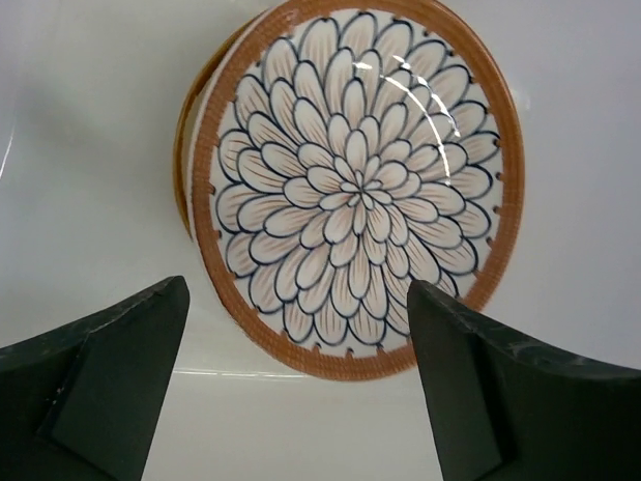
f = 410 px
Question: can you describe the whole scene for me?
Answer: the camera is looking down at a pale, shiny surface with a round flower-patterned plate or coaster on it. it has a brown rim, and the edge of another round item peeks out from underneath on the left. two dark gripper fingers come in from the bottom corners.

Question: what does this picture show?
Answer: a round, glossy plate or coaster with a dark-outlined petal pattern and a brown rim sits on a pale surface, with the gripper's two black fingers in front of it.

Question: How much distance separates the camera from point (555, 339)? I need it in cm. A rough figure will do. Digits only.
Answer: 38

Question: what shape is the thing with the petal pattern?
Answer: it's round.

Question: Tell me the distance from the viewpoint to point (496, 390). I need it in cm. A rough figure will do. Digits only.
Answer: 8

